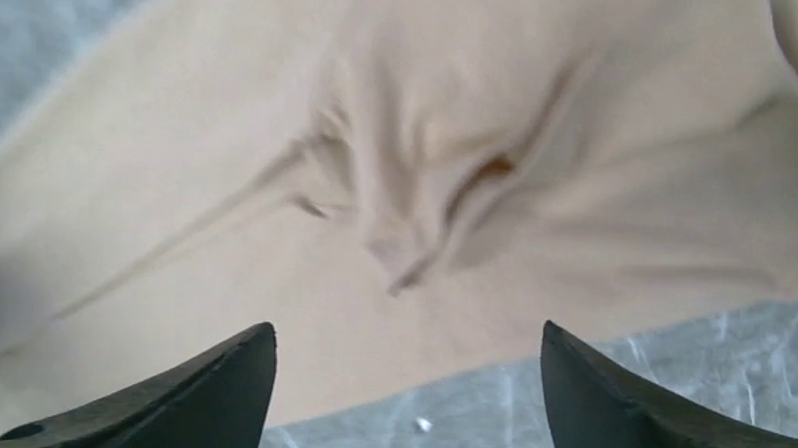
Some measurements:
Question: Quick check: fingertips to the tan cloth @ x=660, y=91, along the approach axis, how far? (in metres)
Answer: 0.098

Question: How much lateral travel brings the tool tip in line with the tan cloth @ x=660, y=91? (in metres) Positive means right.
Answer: 0.093

